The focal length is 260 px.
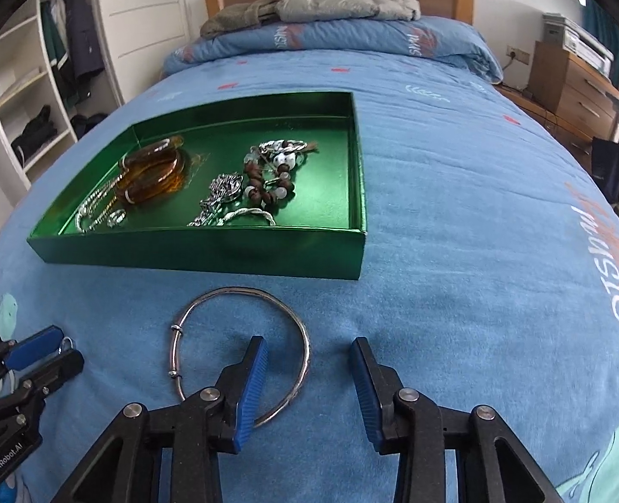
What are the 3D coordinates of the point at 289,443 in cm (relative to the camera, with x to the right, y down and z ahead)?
(-0.8, 7.5, 8.4)

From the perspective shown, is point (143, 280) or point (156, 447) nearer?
point (156, 447)

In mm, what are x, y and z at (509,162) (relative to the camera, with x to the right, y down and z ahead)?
(224, -107, 224)

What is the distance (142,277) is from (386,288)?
0.471 ft

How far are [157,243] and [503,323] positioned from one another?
19.1cm

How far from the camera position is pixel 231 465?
0.253 ft

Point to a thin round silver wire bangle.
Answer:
(242, 326)

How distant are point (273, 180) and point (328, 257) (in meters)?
0.086

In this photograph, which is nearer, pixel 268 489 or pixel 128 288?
pixel 268 489

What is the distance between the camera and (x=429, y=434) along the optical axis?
5.3cm

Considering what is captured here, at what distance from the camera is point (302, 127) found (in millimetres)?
257

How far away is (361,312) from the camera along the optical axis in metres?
0.120

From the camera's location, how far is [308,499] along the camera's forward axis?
6.8 cm

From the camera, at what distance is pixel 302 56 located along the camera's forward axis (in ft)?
2.287

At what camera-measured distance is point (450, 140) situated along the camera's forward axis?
0.810 ft

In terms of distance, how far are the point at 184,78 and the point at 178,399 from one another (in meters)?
0.969

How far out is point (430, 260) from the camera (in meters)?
0.139
